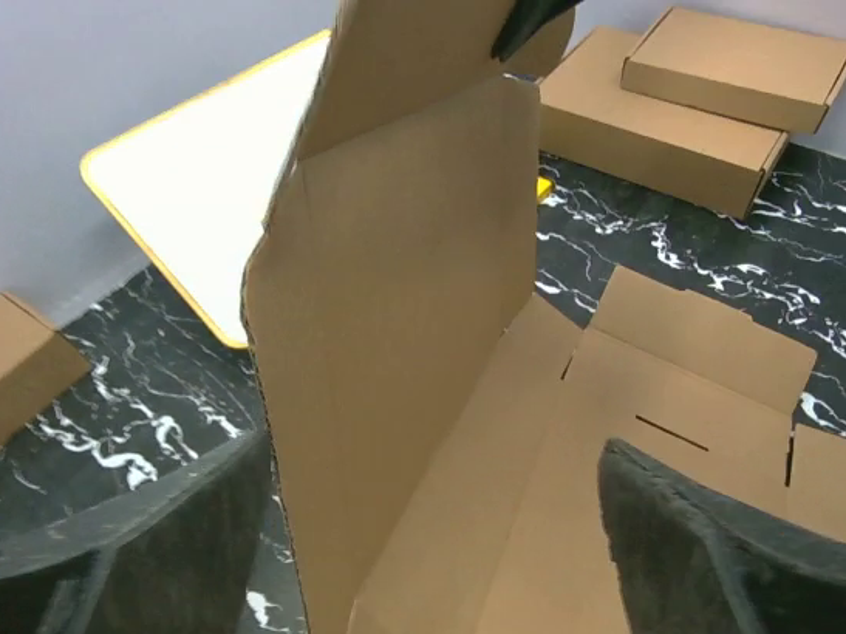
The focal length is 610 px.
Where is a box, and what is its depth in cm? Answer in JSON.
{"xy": [767, 76], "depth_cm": 59.3}
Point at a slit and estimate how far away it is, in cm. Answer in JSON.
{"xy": [641, 418], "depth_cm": 48.2}
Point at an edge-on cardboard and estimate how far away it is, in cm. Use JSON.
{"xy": [475, 467], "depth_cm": 44.6}
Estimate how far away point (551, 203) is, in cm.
64.7
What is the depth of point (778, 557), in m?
0.07
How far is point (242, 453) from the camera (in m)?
0.13
